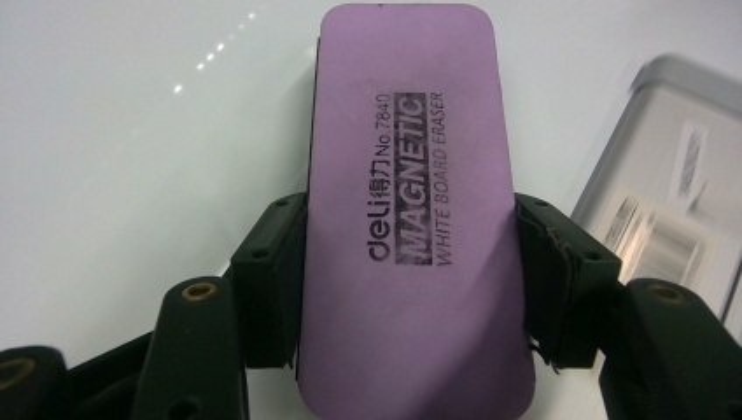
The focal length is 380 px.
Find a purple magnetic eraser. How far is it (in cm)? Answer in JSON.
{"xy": [413, 350], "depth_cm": 7.6}
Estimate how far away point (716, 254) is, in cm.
10.7
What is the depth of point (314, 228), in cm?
8.4
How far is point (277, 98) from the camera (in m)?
0.139
